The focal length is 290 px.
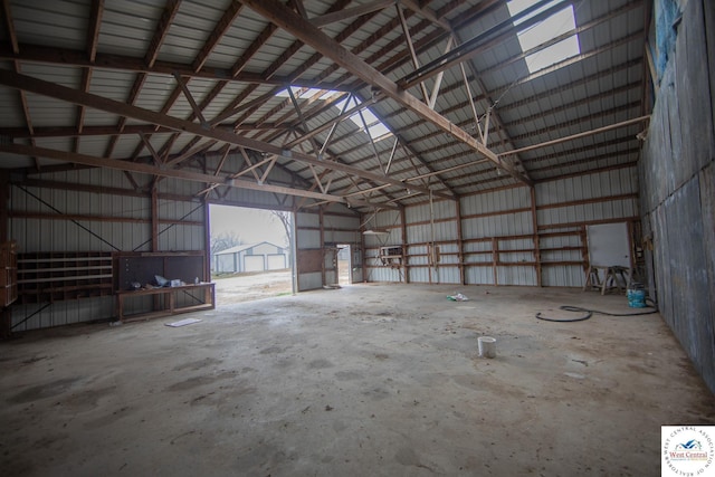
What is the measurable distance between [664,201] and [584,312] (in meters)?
3.09

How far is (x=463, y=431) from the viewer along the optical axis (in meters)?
2.54

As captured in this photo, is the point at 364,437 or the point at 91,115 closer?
the point at 364,437

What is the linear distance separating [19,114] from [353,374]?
7.28 meters

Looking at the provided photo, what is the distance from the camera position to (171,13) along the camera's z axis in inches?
144

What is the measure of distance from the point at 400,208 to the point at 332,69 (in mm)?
10276

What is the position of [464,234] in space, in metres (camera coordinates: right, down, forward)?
(5.17, -0.22, 14.08)

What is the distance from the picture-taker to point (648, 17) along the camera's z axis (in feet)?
17.7

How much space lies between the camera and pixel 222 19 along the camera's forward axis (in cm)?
406

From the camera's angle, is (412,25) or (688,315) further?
(412,25)

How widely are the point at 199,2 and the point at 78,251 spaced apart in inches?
321

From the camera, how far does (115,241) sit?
29.3 feet

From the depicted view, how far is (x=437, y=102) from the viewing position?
885 centimetres

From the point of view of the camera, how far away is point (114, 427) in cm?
285

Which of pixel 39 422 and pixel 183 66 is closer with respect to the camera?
pixel 39 422

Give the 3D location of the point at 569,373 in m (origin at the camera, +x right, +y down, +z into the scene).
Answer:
(2.67, 1.71, 3.66)

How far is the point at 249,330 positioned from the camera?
21.7 feet

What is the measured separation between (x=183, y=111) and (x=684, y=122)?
850cm

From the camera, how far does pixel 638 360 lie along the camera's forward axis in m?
3.99

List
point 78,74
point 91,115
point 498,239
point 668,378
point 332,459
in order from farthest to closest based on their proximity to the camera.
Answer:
point 498,239 → point 91,115 → point 78,74 → point 668,378 → point 332,459

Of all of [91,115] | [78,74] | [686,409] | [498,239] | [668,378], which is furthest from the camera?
[498,239]

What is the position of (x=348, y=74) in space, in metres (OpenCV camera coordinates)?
(-0.23, -3.92, 6.92)

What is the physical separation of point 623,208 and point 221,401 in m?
13.1
